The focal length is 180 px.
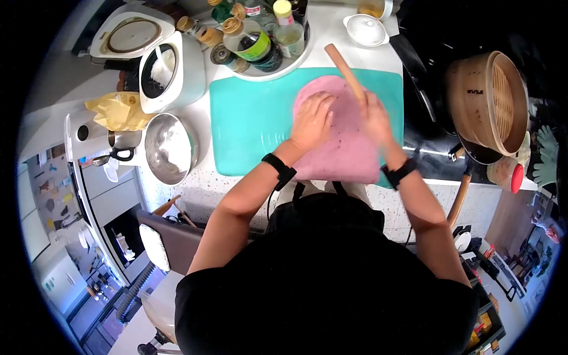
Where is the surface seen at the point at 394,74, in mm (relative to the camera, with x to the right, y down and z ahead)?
(303, -313, 428)

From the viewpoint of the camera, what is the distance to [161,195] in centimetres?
173.6

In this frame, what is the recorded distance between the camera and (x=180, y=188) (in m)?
1.621

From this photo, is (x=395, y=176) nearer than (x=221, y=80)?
Yes

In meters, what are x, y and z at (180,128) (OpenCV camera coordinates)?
(-0.431, -0.184, 0.571)

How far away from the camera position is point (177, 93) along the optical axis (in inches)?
14.89

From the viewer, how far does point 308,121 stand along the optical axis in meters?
0.379

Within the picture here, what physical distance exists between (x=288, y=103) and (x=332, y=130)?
0.146 meters

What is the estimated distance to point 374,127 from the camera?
35.2cm

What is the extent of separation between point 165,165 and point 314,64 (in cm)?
62.0

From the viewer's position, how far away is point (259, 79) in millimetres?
475

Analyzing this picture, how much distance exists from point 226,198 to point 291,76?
380mm

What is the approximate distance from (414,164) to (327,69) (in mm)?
341

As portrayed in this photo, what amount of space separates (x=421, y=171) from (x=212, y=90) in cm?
73.7

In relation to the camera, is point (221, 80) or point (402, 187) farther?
point (221, 80)

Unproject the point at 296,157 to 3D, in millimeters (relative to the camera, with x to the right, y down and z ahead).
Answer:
(5, -46, 407)

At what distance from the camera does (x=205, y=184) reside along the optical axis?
1575mm

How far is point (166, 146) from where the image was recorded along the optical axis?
588 millimetres

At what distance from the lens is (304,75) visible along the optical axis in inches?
18.16

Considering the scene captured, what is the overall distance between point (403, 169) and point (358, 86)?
216mm
